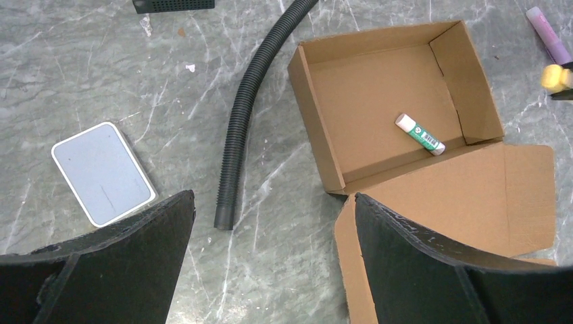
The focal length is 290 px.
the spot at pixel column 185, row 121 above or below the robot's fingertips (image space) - above
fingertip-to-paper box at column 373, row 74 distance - 0.353 m
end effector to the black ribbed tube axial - 0.319 m
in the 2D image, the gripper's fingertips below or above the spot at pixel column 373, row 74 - below
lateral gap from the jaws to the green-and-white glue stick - right: 0.178 m
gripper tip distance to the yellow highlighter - 0.322 m
